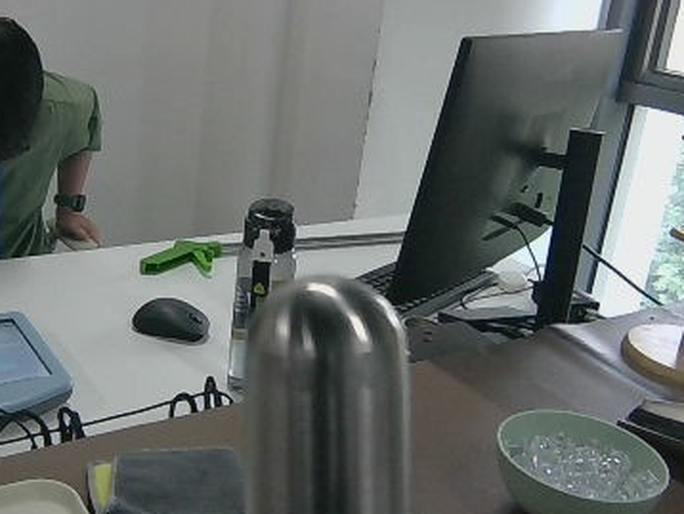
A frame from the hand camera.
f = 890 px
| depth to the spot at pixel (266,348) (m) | 0.11 |
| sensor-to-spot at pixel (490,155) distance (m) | 1.08 |
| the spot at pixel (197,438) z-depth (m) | 0.79 |
